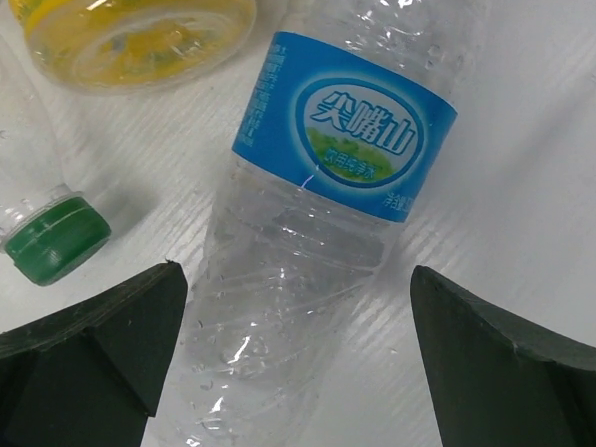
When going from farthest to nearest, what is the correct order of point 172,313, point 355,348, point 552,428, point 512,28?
point 355,348
point 512,28
point 172,313
point 552,428

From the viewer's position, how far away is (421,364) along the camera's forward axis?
0.19 metres

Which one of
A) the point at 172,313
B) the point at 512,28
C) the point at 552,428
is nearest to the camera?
the point at 552,428

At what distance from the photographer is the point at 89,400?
88 millimetres

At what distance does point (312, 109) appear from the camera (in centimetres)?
11.8

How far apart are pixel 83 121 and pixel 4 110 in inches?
1.07

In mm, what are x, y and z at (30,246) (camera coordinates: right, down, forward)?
(-89, 8, 145)

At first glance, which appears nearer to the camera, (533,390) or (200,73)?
(533,390)

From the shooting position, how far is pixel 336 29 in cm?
16.3

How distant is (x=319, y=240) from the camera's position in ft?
0.44

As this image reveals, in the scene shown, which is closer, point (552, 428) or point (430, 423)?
point (552, 428)

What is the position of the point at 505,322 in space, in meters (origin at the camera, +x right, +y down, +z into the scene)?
(0.044, 0.021, 0.091)

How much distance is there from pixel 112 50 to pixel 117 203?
0.242ft

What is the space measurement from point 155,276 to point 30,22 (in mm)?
73

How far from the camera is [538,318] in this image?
0.19m

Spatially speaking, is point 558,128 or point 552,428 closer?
point 552,428

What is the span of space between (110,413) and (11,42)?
0.16m

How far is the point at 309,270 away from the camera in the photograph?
0.14m

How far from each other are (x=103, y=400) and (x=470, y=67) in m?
0.17

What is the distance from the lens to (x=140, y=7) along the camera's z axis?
11.2 centimetres

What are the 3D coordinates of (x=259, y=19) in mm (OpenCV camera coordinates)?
(-15, -80, 169)

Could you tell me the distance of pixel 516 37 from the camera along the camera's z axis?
0.17 metres

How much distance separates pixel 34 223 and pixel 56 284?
0.06 metres
